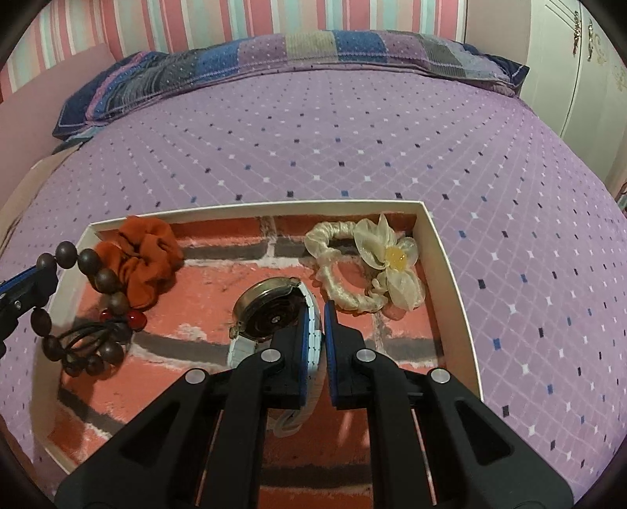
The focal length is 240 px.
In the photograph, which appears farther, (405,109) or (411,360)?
(405,109)

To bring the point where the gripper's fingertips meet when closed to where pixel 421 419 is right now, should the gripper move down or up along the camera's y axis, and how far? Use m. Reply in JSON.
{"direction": "down", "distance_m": 0.018}

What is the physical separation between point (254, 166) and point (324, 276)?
170 mm

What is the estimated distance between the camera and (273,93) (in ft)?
1.504

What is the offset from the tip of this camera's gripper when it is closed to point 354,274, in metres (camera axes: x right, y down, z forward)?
(0.028, -0.019, 0.040)

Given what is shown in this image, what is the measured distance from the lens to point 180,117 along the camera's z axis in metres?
0.434

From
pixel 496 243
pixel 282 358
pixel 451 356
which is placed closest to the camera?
pixel 282 358

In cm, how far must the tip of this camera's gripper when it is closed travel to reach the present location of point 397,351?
5.8

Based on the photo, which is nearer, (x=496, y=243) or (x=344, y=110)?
(x=496, y=243)

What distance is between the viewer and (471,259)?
0.170 m

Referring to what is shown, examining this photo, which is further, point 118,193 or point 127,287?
point 118,193

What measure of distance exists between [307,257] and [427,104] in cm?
44.0

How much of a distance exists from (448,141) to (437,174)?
10.3 cm

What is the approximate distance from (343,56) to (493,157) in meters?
0.601

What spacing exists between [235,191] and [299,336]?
188 millimetres

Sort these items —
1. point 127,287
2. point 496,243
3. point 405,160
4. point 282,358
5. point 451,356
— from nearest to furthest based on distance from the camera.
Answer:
point 282,358
point 451,356
point 127,287
point 496,243
point 405,160

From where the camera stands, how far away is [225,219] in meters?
0.182

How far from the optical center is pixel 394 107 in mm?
366

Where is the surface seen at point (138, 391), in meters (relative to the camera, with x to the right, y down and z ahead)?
(-0.123, 0.100, 0.115)

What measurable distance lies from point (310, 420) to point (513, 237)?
23.8 cm

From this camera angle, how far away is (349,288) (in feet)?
0.533

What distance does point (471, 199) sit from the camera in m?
0.212

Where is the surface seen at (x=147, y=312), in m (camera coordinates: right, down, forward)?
(-0.130, 0.049, 0.154)

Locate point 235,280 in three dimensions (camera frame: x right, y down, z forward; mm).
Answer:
(-57, 23, 171)

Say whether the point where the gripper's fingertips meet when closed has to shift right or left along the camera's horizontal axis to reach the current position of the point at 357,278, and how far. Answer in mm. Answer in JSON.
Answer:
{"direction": "right", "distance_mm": 30}

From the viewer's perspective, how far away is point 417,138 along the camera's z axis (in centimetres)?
29.1

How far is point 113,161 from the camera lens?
13.78 inches
